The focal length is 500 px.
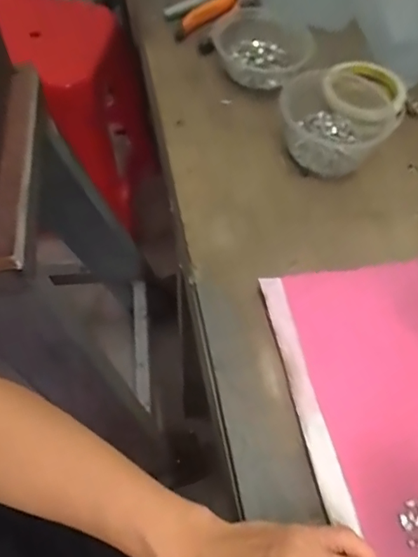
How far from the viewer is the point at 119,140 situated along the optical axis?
1379mm

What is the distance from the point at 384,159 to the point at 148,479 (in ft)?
1.36

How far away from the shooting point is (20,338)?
0.63 meters

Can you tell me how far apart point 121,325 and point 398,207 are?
757 mm

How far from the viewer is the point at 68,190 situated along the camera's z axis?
3.001 feet

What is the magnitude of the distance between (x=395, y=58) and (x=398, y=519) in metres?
0.52

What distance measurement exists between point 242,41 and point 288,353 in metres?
0.40

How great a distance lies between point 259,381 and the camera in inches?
16.07

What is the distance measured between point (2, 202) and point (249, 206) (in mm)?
251

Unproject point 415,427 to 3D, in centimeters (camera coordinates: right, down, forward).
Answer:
(16.4, 11.8, 37.7)

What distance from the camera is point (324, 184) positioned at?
0.53 m

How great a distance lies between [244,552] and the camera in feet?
1.00

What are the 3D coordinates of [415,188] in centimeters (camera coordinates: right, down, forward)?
(22.5, -9.8, 53.6)

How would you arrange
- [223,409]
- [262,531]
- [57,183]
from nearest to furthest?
[262,531] < [223,409] < [57,183]

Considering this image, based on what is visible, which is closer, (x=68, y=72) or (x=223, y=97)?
(x=223, y=97)

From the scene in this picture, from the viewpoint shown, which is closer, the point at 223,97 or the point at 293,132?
the point at 293,132

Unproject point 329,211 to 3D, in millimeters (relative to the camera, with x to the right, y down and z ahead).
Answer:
(126, -69, 519)

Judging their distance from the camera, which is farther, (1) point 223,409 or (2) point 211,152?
(2) point 211,152

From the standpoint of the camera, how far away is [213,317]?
44.2cm

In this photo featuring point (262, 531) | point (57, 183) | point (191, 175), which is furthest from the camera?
point (57, 183)

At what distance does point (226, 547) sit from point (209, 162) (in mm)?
373

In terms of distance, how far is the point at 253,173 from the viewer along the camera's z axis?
53.9 centimetres

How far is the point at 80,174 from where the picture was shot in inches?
34.47
